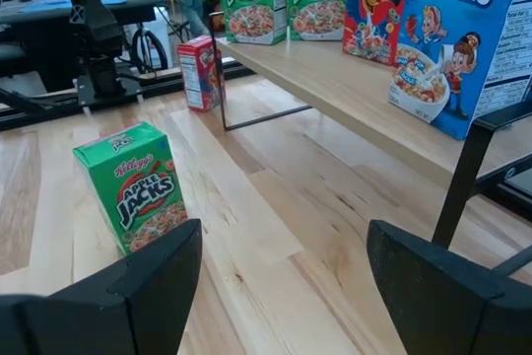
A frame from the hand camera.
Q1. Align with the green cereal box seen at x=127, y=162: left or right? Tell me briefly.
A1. Left, as far as I can tell.

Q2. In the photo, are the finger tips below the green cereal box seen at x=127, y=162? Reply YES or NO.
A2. YES.

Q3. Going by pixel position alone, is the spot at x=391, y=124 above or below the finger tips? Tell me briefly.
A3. The spot at x=391, y=124 appears above the finger tips in the image.

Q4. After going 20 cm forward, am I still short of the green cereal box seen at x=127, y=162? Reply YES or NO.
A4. NO

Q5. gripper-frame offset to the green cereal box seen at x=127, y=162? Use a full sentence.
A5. It's 12.2 cm to the left, 2.5 cm down and 16.3 cm forward in the gripper's frame.

